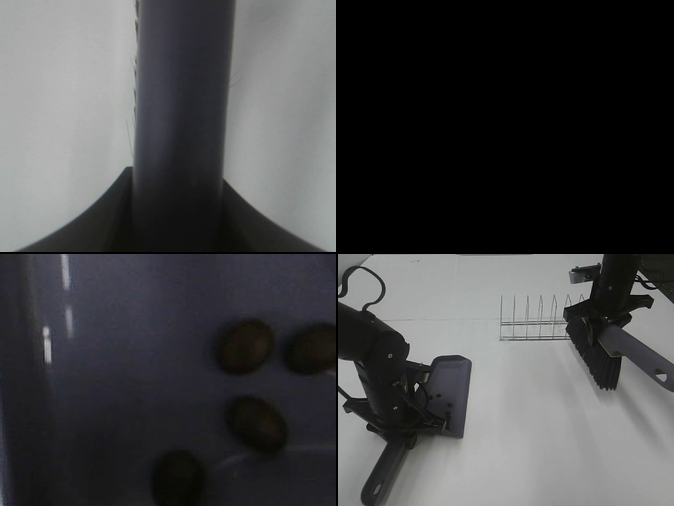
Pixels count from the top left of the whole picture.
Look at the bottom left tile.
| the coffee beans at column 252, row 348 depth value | 111 millimetres |
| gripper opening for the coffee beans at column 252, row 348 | 11 millimetres |
